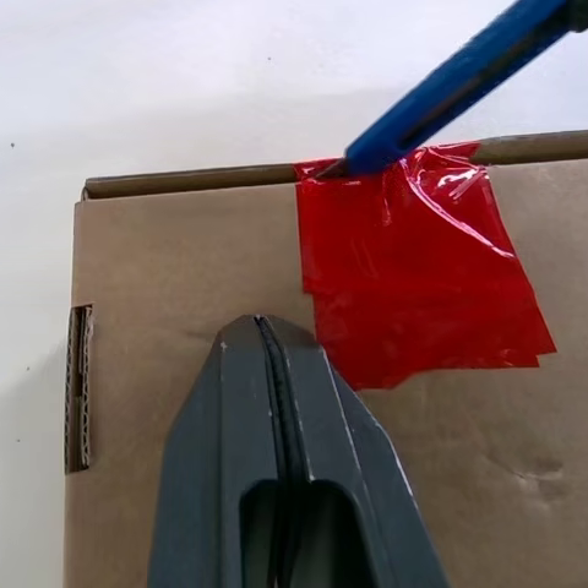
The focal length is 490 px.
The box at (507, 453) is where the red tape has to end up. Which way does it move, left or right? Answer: right
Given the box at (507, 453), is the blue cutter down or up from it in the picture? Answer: up
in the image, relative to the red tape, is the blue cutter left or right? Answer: right
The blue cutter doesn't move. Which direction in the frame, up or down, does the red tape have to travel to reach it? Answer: up
